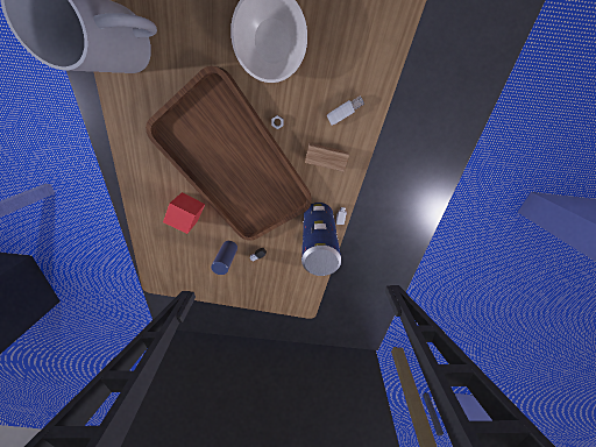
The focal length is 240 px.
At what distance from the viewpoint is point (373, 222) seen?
433 mm

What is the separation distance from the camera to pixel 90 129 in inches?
14.52

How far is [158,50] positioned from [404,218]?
449mm

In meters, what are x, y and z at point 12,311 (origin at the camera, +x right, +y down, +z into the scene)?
(-1.896, 0.583, 1.564)

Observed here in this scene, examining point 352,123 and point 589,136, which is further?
point 589,136

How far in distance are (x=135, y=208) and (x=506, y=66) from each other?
613 mm

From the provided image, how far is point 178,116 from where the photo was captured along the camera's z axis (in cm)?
35.0

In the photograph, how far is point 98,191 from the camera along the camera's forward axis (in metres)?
1.37

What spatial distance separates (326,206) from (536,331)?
8.027 ft

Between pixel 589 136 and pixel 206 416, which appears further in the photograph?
pixel 589 136

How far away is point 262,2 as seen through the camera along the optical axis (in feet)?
0.89

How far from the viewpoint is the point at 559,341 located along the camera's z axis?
6.160ft

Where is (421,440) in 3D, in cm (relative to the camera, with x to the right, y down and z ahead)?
(78.4, 137.3, 149.0)

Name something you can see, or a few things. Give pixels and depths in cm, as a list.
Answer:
- plug (345, 110): 32.6 cm
- nut (281, 119): 34.0 cm
- bowl (269, 37): 29.6 cm
- tray (228, 155): 37.6 cm
- can (320, 241): 31.0 cm
- block (326, 157): 35.6 cm

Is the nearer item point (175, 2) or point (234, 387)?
point (175, 2)

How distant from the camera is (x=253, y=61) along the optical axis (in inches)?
11.89

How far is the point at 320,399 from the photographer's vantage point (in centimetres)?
56.0

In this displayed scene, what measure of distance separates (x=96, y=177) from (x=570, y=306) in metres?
3.21
